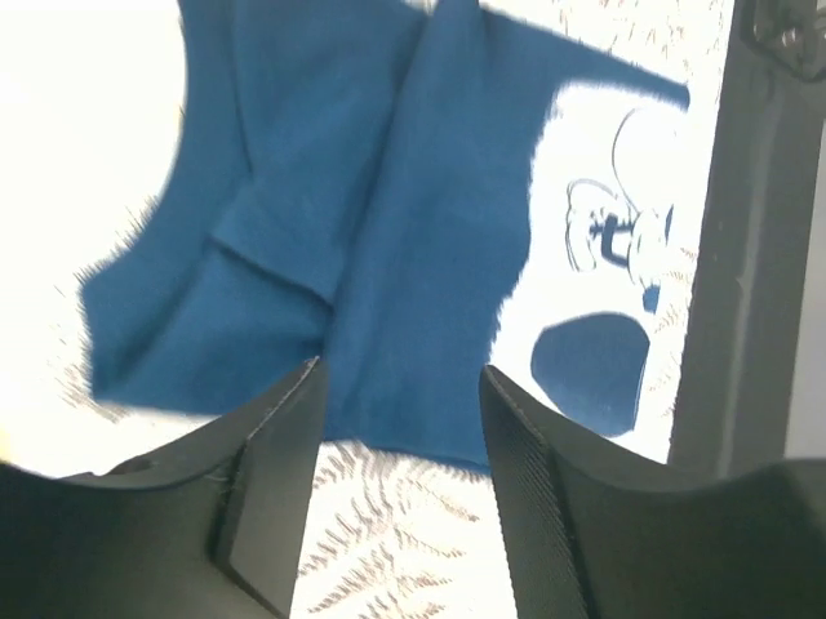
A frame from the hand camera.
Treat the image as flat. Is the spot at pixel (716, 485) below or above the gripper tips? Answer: Below.
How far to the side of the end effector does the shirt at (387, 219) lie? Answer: Left: 0.5 cm.
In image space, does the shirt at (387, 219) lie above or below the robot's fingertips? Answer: Above.
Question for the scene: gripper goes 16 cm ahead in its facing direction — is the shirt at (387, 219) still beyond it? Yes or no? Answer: No.
